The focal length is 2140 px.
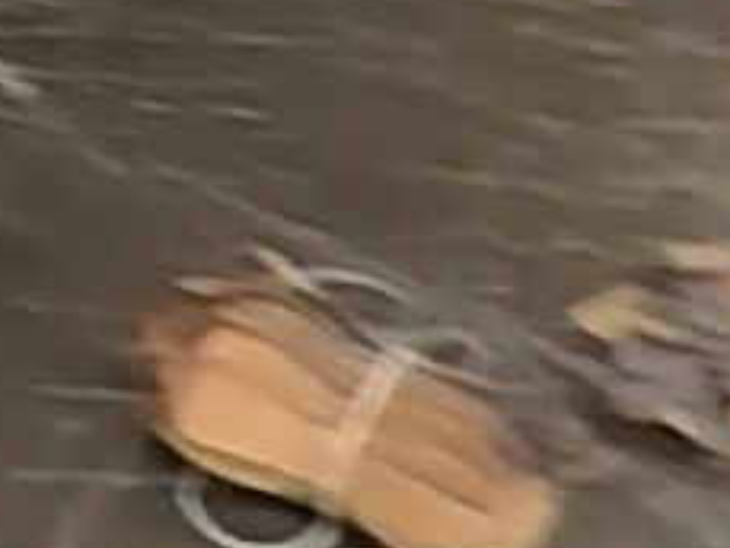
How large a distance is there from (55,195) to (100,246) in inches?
1.38

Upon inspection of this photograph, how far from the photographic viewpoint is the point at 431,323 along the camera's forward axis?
2.284 ft

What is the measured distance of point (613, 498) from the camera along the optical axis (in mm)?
643

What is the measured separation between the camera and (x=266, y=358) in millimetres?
598

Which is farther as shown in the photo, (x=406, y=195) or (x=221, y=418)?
(x=406, y=195)

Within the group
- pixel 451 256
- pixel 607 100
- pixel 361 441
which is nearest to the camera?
pixel 361 441

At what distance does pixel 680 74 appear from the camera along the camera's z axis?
86.7 centimetres

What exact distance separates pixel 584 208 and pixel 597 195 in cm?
1.2

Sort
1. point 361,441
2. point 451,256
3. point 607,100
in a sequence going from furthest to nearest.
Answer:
point 607,100, point 451,256, point 361,441

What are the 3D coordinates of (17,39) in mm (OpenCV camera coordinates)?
(-130, -88, 795)

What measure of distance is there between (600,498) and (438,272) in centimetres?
12.2

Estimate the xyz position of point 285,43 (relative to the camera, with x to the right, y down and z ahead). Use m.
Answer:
(-0.031, -0.091, 0.841)

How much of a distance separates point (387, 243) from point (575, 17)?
0.196 meters

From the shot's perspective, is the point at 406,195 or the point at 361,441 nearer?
the point at 361,441

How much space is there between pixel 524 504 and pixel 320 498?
5.7cm

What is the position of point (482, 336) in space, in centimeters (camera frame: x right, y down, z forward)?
(3.8, 2.0, 69.5)

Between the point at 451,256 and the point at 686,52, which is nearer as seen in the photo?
the point at 451,256

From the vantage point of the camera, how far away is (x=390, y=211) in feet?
2.477

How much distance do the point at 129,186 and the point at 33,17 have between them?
0.350 ft

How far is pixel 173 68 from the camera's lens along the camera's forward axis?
0.804 m

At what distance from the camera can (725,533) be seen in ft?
2.101

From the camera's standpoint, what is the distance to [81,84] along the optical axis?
2.576ft

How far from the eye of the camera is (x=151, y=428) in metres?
0.627
